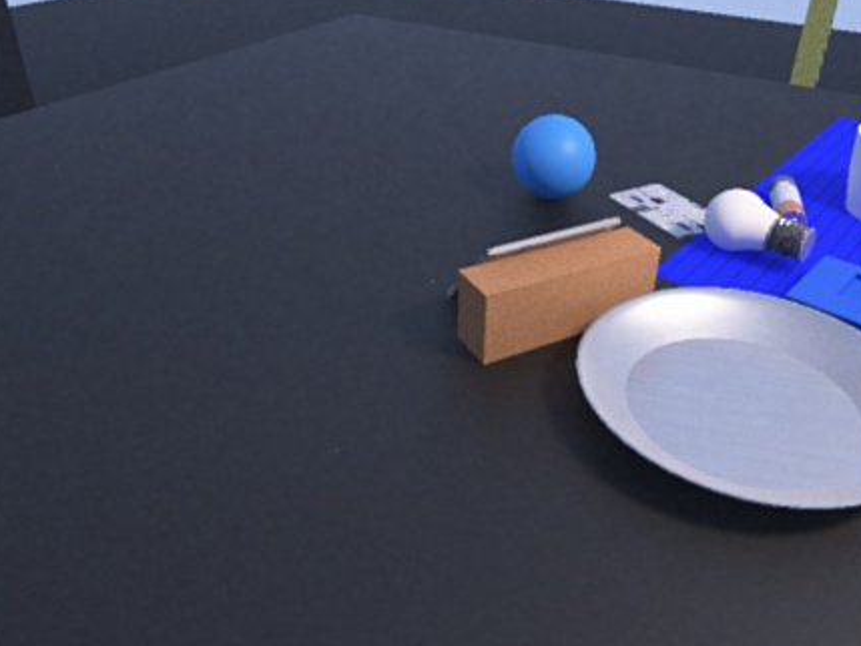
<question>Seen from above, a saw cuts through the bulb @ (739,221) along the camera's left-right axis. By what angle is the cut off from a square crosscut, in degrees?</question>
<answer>44</answer>
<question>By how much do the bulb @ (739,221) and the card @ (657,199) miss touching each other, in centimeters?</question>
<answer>1.2</answer>
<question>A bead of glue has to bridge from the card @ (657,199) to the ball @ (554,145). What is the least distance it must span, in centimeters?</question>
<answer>2.6</answer>
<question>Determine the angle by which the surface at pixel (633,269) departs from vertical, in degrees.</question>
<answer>0</answer>
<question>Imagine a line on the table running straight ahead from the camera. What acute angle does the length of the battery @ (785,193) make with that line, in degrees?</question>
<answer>16</answer>
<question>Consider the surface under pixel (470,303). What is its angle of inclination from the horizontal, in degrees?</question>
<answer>90</answer>
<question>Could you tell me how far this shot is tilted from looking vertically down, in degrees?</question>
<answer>56</answer>
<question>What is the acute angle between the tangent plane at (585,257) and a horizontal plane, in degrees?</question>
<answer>2</answer>
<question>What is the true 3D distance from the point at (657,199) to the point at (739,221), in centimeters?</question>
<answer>10.9</answer>
